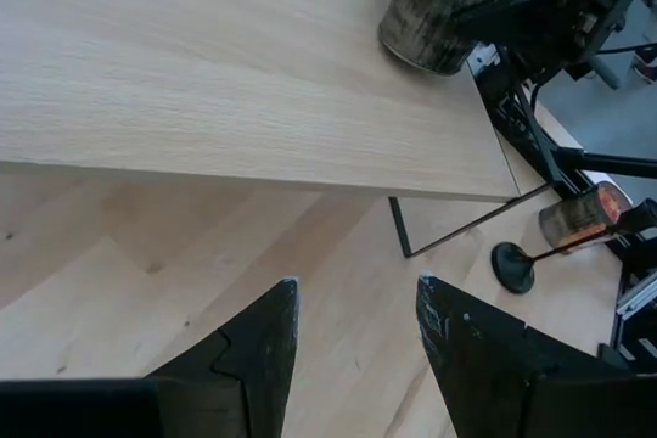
Compared with the jaws, the dark cylindrical can seen at (419,38) is off to the right.
Seen from the camera, the dark cylindrical can seen at (419,38) lies at a depth of twenty-nine centimetres.
In the gripper's frame, the dark cylindrical can seen at (419,38) sits relative to its pointing line, up or down, at eight centimetres up.
